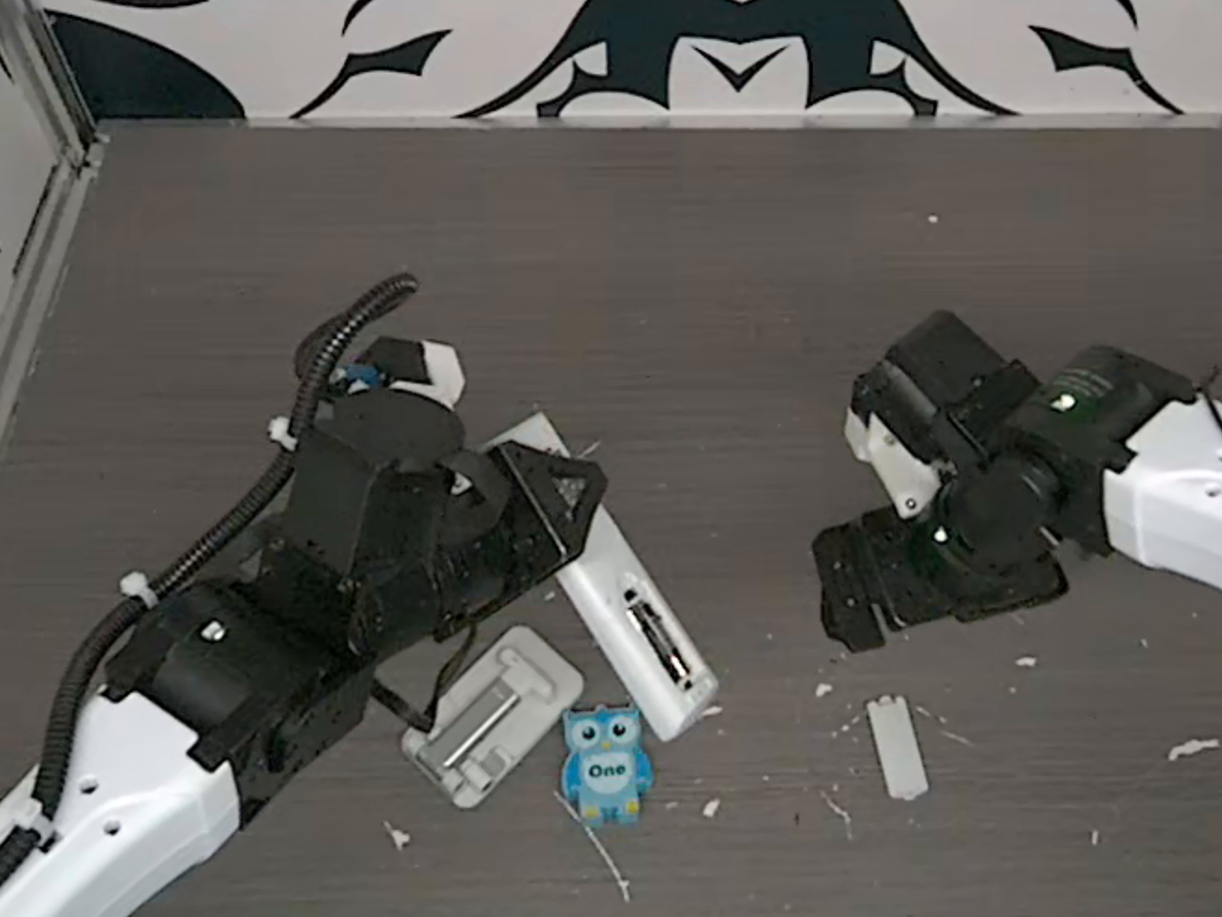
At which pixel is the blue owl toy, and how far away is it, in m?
(608, 767), 0.857 m
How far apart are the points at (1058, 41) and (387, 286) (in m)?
0.800
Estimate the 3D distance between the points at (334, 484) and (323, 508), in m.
0.013
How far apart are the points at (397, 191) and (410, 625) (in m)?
0.681
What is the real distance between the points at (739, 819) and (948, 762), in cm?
13.7
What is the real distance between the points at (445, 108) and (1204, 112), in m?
0.690
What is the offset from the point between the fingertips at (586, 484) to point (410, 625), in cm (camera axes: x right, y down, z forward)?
-6.7, 3.8, -15.9
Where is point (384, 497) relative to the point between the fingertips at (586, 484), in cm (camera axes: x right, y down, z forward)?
-6.9, -2.6, -20.3
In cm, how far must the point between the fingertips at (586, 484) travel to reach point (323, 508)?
23.2
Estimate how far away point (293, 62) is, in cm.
122.3
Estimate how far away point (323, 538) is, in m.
0.570
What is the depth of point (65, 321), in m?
1.115
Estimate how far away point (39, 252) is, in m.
1.215
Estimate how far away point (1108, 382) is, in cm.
61.8
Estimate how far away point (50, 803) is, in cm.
49.1
